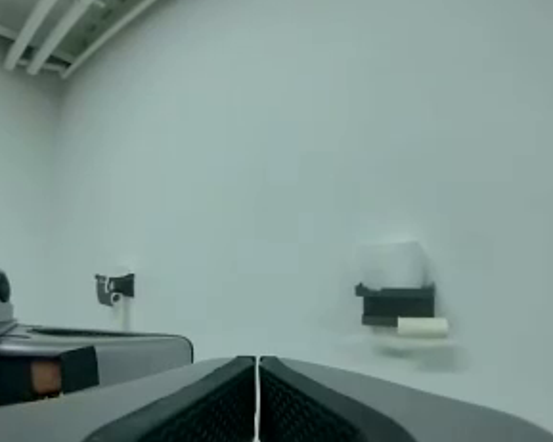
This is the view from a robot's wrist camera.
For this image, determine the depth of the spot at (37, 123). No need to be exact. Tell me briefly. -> The spot at (37, 123) appears at a camera distance of 168 centimeters.
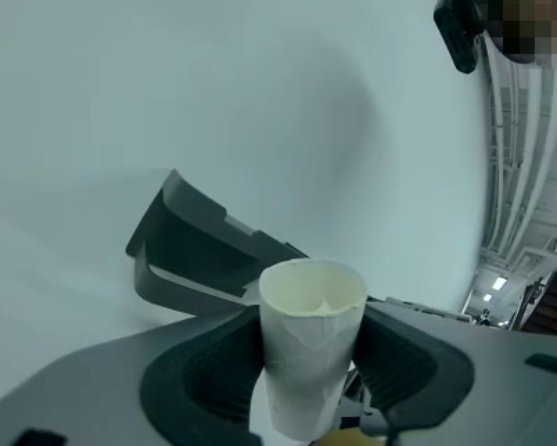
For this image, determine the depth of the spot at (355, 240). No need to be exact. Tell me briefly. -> The spot at (355, 240) appears at a camera distance of 39 centimeters.
